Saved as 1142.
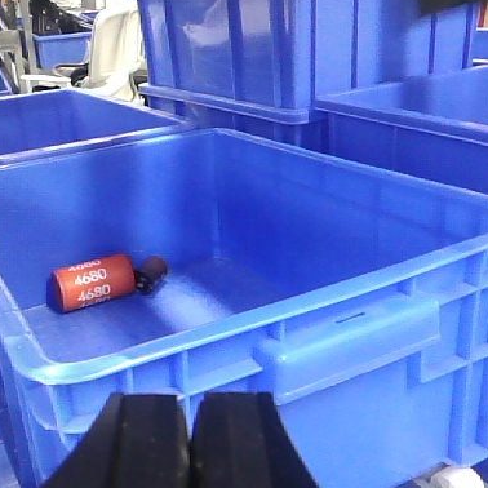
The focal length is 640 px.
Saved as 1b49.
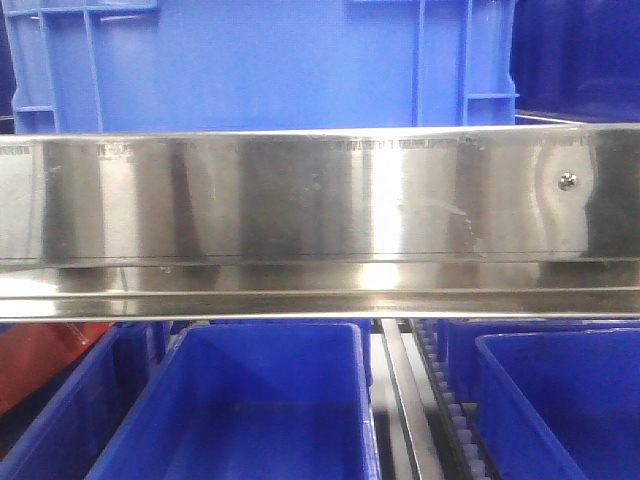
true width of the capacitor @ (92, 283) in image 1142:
46 mm
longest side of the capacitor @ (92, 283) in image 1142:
128 mm
